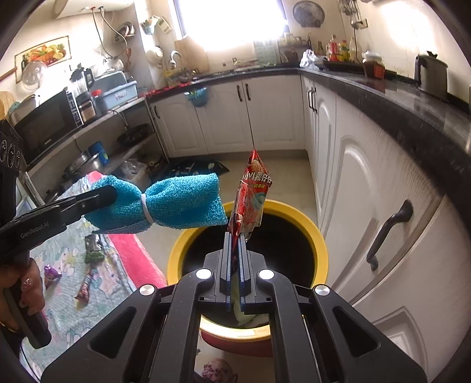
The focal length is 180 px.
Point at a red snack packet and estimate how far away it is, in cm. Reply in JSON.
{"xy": [246, 217], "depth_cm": 12.8}
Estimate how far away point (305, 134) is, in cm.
124.5
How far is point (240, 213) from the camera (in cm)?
12.8
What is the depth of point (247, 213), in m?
0.130
